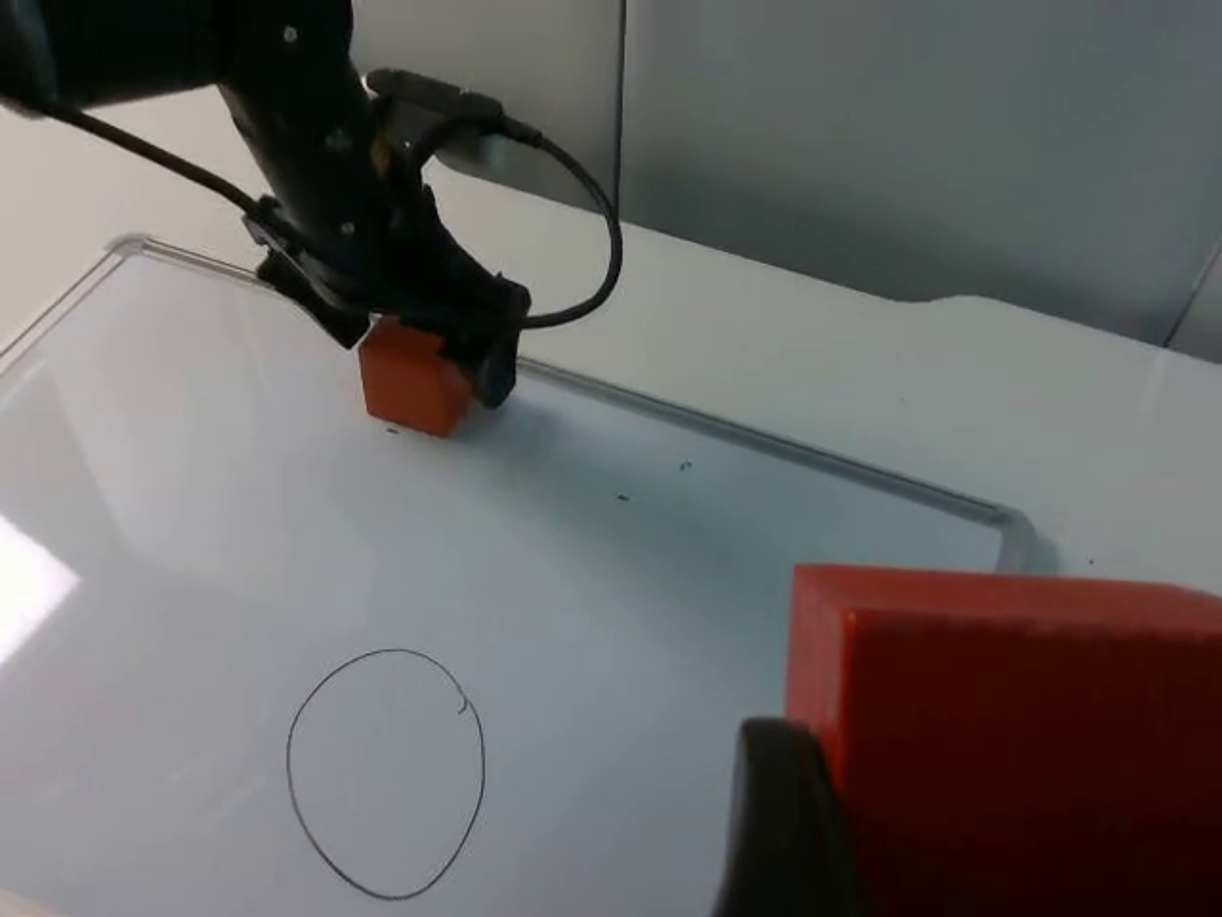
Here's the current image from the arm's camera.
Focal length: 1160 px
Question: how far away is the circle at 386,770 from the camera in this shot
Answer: Roughly 20.9 inches.

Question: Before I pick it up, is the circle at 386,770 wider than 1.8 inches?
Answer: Yes.

